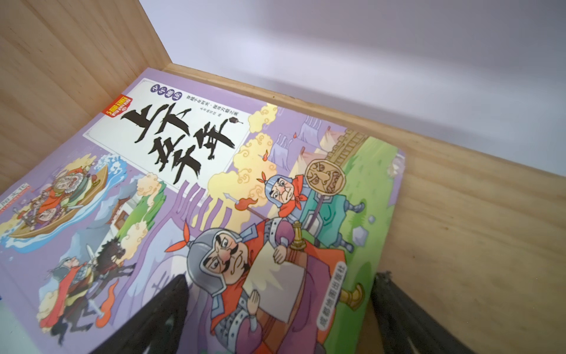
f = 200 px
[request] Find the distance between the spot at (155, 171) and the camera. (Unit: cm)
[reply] 13.1 centimeters
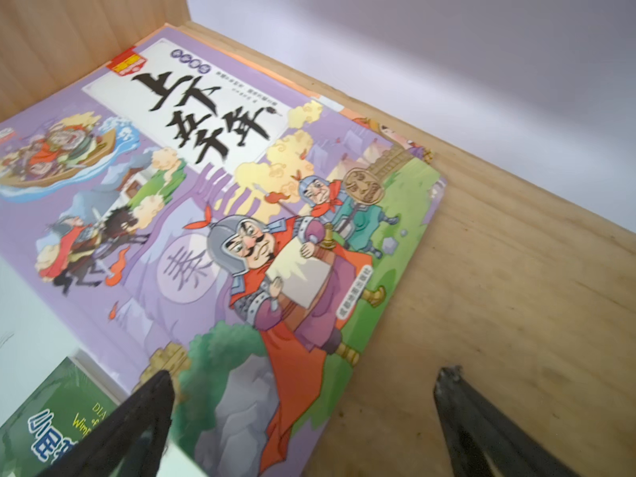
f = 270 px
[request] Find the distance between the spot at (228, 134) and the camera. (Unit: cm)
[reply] 16.1 centimeters
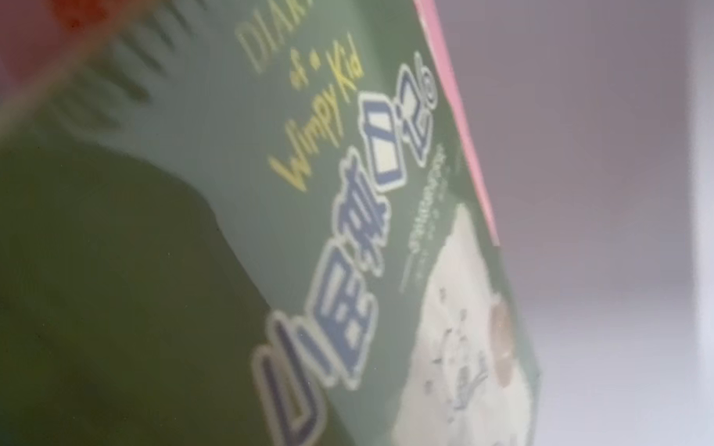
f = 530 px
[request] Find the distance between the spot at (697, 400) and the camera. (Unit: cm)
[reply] 44.8 centimeters
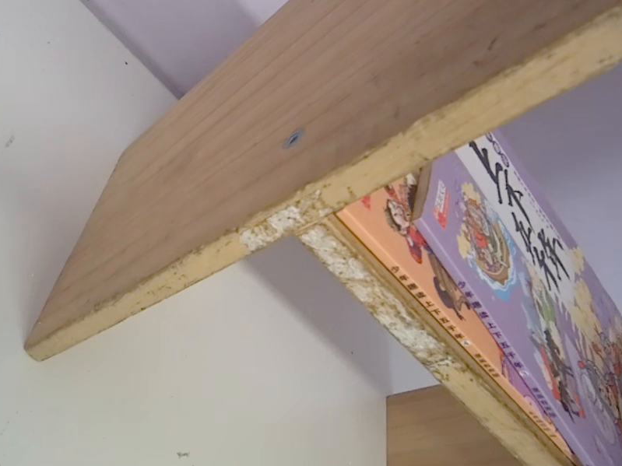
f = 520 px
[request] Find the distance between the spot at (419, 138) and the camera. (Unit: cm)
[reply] 17.5 centimeters
